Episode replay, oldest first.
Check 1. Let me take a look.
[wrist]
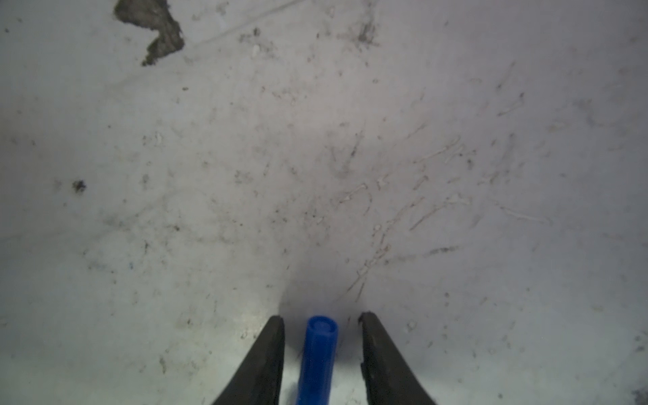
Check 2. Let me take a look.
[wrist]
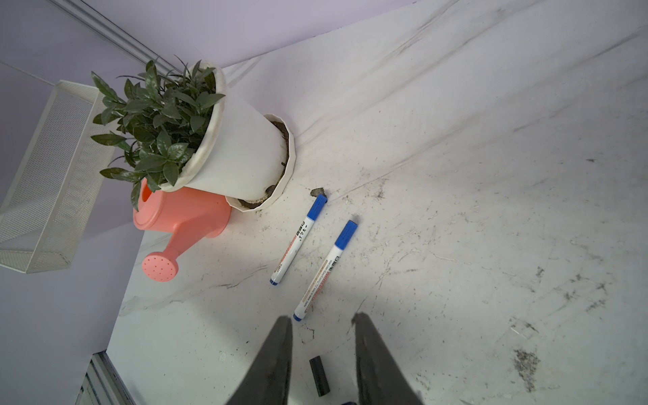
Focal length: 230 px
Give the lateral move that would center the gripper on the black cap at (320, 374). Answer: left by 1 mm
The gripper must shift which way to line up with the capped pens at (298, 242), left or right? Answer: left
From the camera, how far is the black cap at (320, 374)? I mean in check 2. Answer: 256 mm
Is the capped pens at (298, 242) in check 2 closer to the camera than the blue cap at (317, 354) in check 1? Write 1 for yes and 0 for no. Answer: 0
